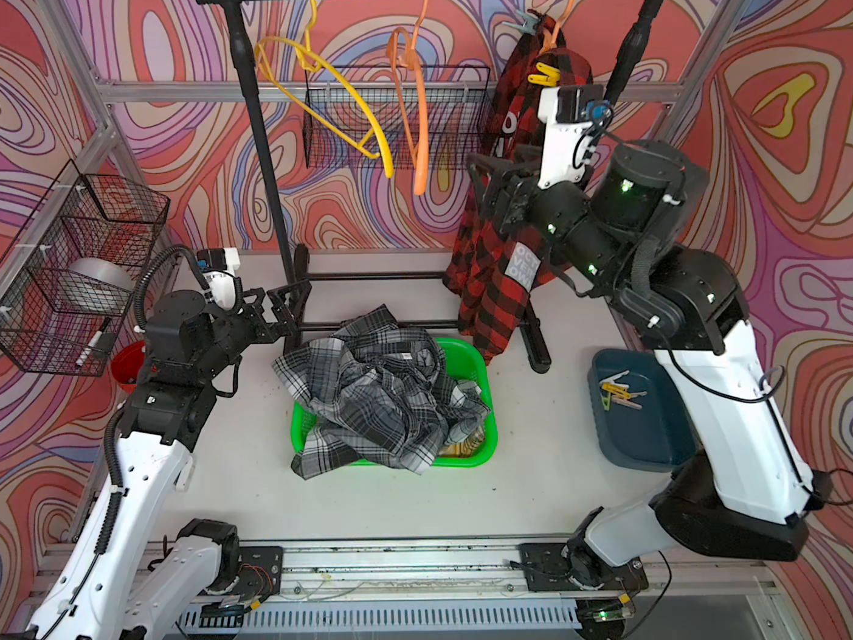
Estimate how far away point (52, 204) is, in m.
0.769
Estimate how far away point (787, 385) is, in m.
0.699
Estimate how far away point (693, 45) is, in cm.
85.3
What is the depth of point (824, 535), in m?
0.652
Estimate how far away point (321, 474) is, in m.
0.745
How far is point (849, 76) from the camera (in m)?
0.611
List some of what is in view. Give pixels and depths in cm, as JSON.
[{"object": "grey plaid long-sleeve shirt", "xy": [378, 392], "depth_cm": 76.9}, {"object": "yellow plaid long-sleeve shirt", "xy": [458, 449], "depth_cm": 83.8}, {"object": "grey tape roll", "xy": [93, 281], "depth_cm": 70.1}, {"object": "green plastic basket", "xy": [466, 361], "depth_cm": 92.2}]
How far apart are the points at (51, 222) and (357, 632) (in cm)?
82.8
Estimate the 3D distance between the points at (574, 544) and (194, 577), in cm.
54.5
